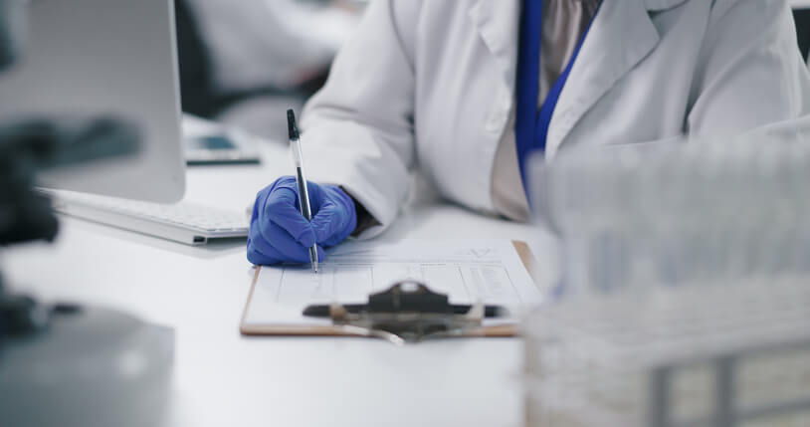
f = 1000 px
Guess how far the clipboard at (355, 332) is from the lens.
73.5 centimetres
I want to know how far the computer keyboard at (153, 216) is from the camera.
97.5 centimetres
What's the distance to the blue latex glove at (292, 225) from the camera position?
86.5 centimetres
